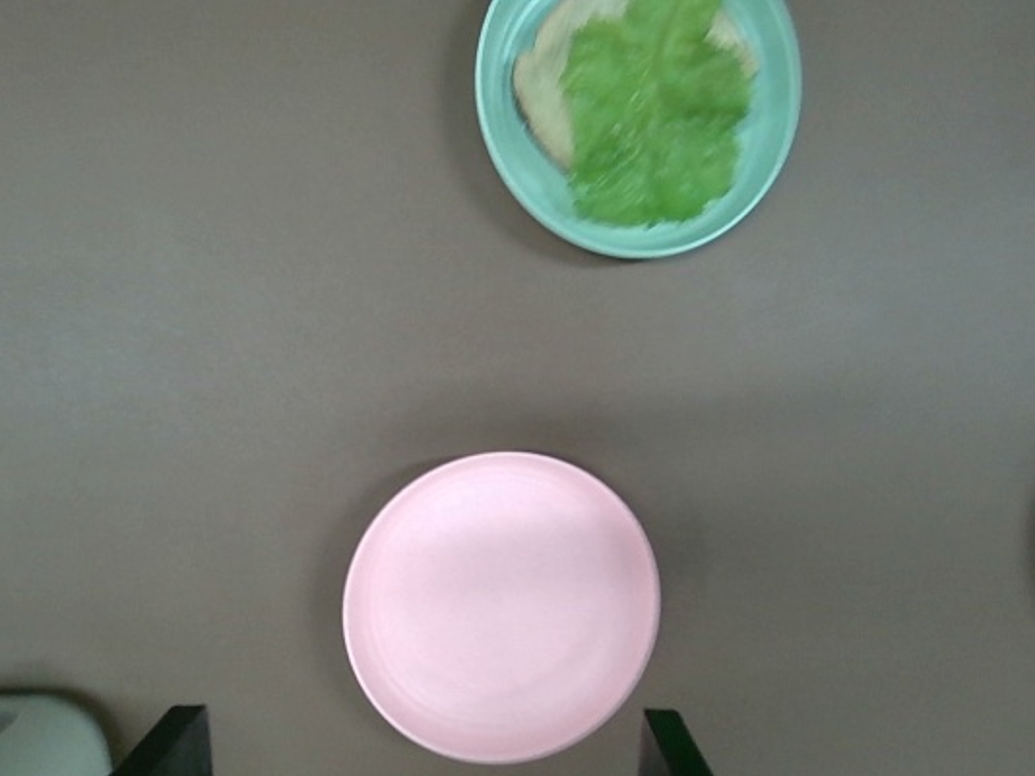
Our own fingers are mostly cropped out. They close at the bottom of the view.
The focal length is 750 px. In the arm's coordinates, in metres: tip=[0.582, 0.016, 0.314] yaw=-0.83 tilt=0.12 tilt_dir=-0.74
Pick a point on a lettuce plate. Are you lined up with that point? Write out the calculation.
Lettuce plate: at (636, 117)
Where the gripper would land: (395, 537)
Offset right in the image ~ 0.146 m
Offset up in the image ~ 0.244 m
Image right, in the arm's axes = (cos(yaw), sin(yaw)) = (cos(-0.83), sin(-0.83)) = (0.675, -0.738)
Image up, in the arm's axes = (-sin(yaw), cos(yaw)) = (0.738, 0.675)
Move = offset right * image right + offset up * image up = 0.146 * (0.675, -0.738) + 0.244 * (0.738, 0.675) = (0.279, 0.057) m
Target = tip + move = (0.582, 0.016) + (0.279, 0.057) = (0.861, 0.073) m
Length of the move = sqrt(0.279**2 + 0.057**2) = 0.285 m
Lined up (within 0.02 m)? 0.285 >= 0.02, so no
